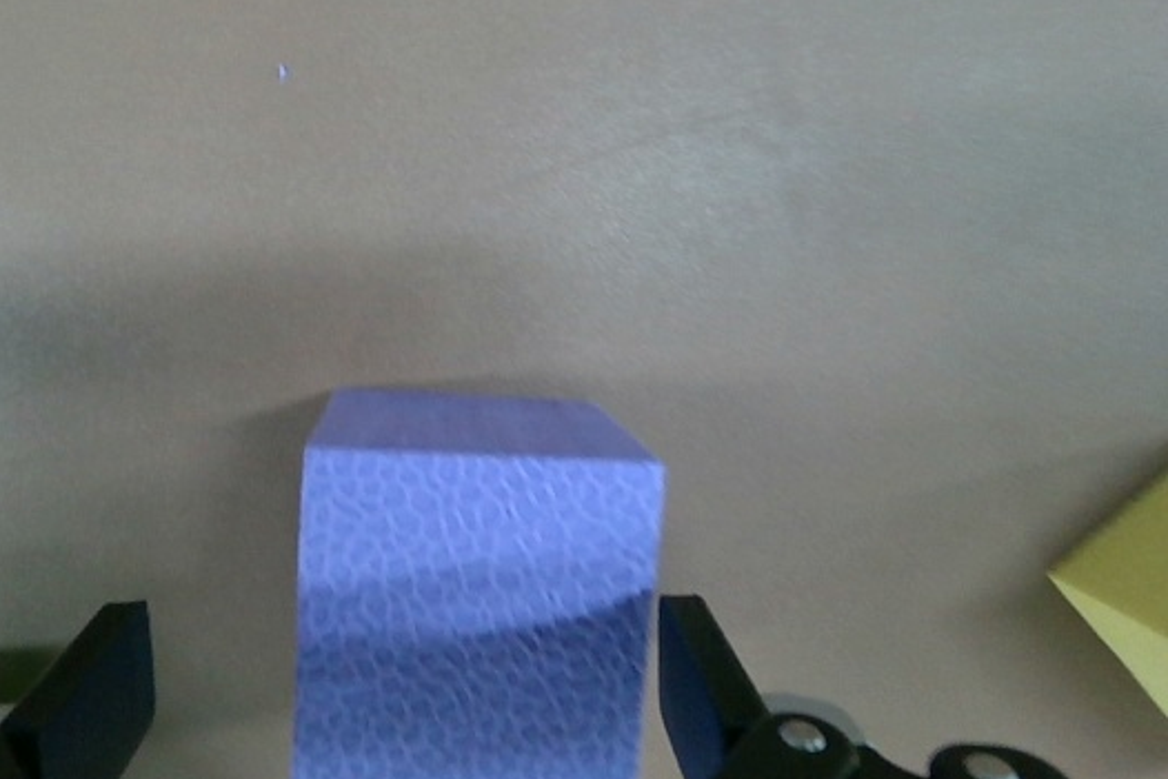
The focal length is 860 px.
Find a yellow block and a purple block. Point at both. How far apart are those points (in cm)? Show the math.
Yellow block: at (1111, 575), depth ≈ 19.8 cm
Purple block: at (480, 531), depth ≈ 14.3 cm
Offset in the image plane ≈ 15.0 cm
Depth offset = 19.8 - 14.3 = 5.5 cm
Straight-line distance = √(offset in the image plane² + depth offset²) = √(15.0² + 5.5²) = 16.0 cm
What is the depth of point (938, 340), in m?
0.206
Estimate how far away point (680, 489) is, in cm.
20.5
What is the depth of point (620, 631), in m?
0.145
